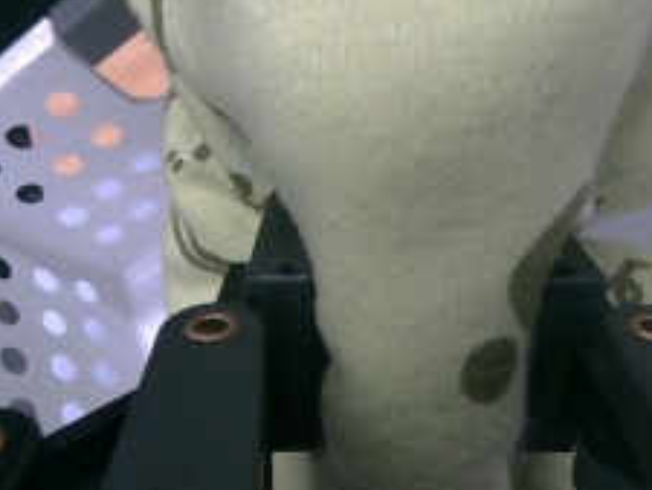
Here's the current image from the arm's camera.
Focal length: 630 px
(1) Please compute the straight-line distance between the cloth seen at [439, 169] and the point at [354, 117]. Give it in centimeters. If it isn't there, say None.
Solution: Looks like 1.0 cm.
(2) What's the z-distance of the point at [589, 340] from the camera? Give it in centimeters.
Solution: 8.0 cm, roughly.
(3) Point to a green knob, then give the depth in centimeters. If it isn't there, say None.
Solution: None
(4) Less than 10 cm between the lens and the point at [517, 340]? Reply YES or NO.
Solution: YES
